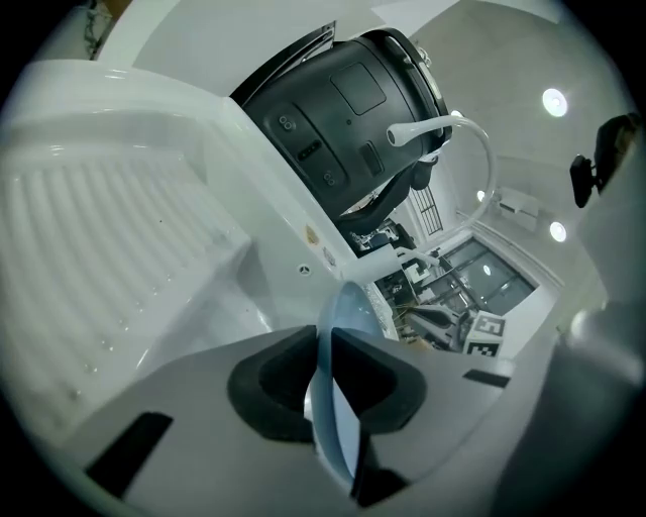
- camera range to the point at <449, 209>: 5.074 m
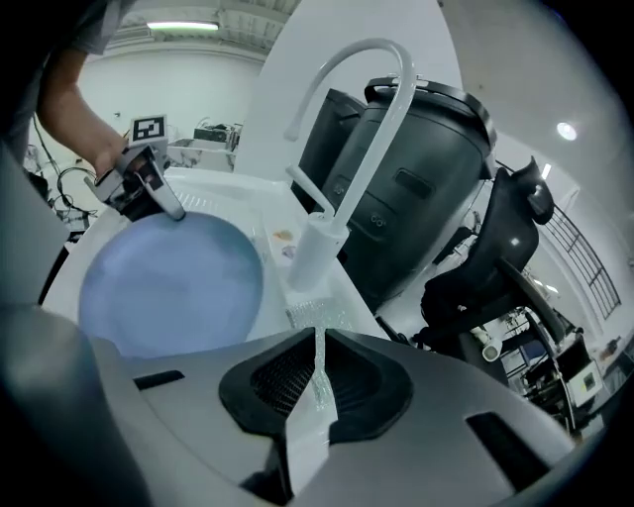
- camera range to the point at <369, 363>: 0.063 m
